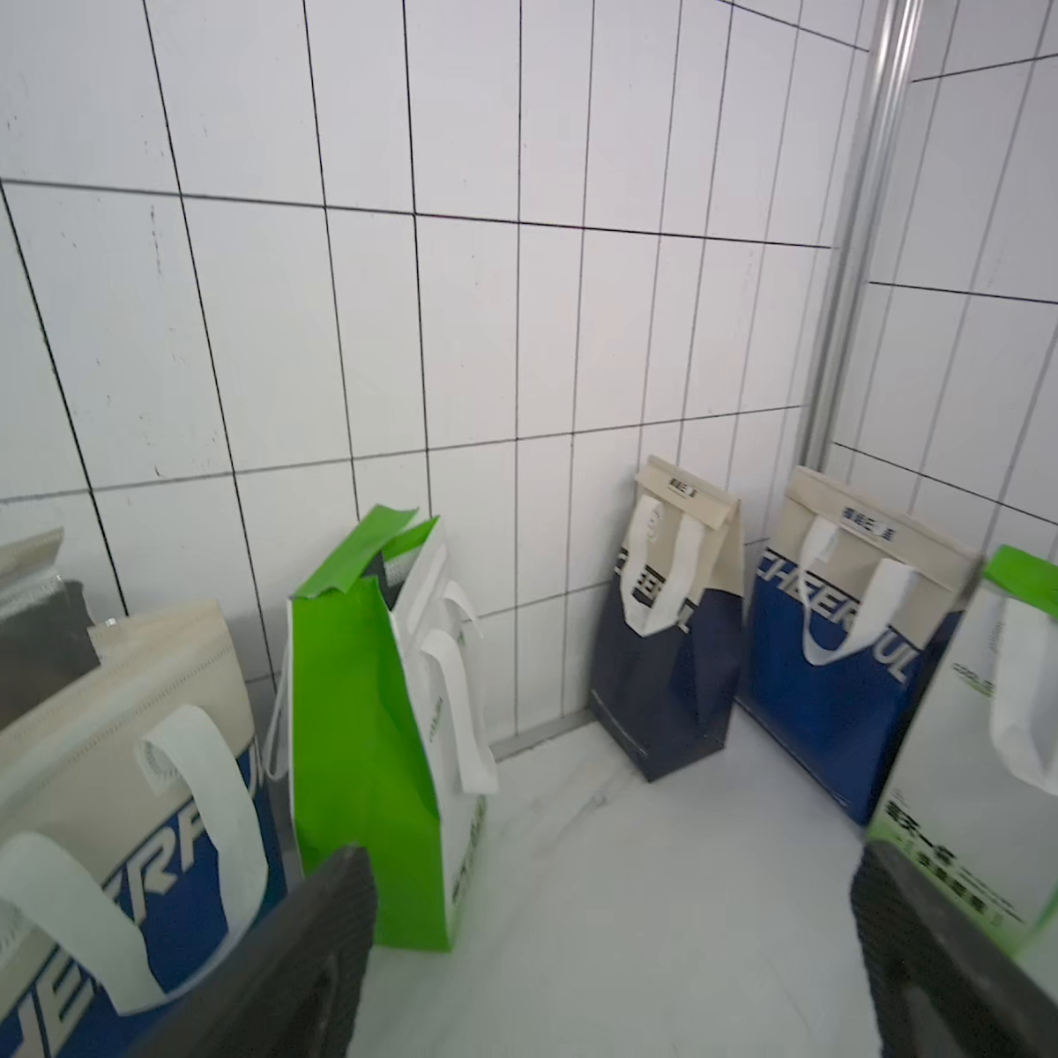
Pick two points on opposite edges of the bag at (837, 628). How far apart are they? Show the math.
Actual size ~ 24.4 cm
Edges: (785, 747), (890, 511)
Size in pixels = sqrt((890 - 785)**2 + (747 - 511)**2) = 258 px
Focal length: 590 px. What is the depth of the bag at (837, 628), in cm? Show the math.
Distance from the camera = focal length * actual size / size in pixels = 590 * 24.4 / 258 = 55.8 cm
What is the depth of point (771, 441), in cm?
68.4
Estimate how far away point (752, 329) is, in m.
0.61
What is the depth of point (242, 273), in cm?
37.0
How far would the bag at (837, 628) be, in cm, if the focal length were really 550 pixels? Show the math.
Distance from the camera = focal length * actual size / size in pixels = 550 * 24.4 / 258 = 52.0 cm
